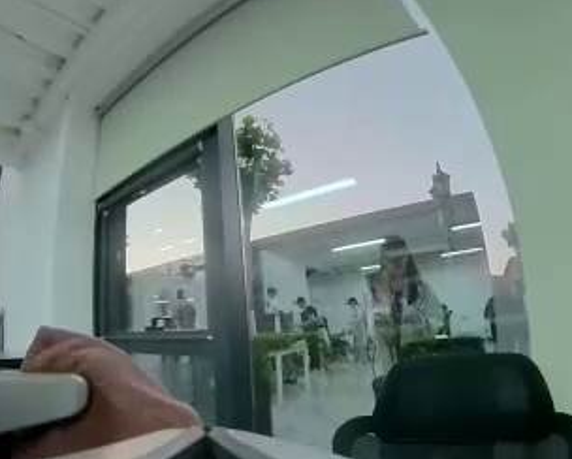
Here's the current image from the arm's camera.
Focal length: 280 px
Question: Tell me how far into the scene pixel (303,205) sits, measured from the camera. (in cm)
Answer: 95.8 cm.

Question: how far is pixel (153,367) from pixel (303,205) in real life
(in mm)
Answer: 1072 mm.

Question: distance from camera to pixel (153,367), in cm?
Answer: 120.3 cm.

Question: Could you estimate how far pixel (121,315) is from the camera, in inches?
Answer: 51.6 in.

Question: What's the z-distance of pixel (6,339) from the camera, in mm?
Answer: 1466 mm.

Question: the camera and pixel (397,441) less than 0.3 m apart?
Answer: Nope.

